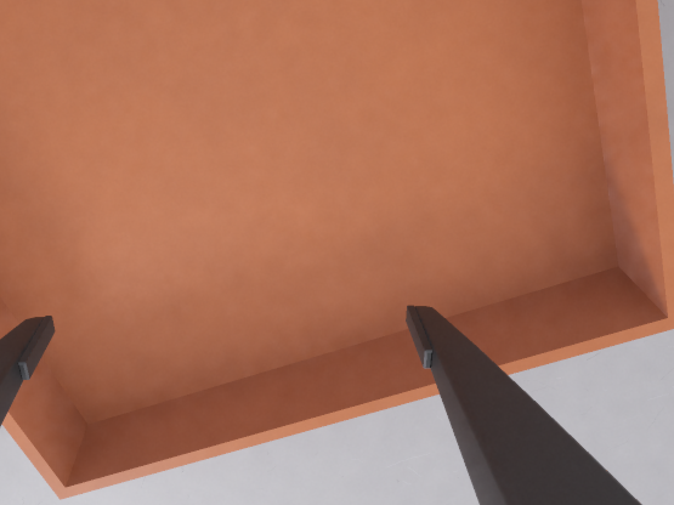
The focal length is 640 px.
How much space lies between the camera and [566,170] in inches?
10.23

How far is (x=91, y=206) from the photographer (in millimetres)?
248

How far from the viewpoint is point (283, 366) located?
11.62 inches

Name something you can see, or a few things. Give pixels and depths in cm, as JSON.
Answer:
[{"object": "tray", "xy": [234, 171], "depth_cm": 24.7}]

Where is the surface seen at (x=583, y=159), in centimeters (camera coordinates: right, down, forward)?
(9.5, -3.6, 25.8)

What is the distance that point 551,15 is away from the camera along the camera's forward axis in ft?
0.756

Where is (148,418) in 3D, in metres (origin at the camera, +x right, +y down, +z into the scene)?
(-0.089, 0.078, 0.292)

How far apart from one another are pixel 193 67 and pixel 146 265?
0.284 feet

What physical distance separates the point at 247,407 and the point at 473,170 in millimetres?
138

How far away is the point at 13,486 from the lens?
1.059 ft

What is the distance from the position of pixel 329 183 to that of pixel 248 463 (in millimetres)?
161

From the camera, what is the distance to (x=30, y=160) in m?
0.237

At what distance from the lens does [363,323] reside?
287 mm

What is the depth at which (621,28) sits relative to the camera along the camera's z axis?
0.208m
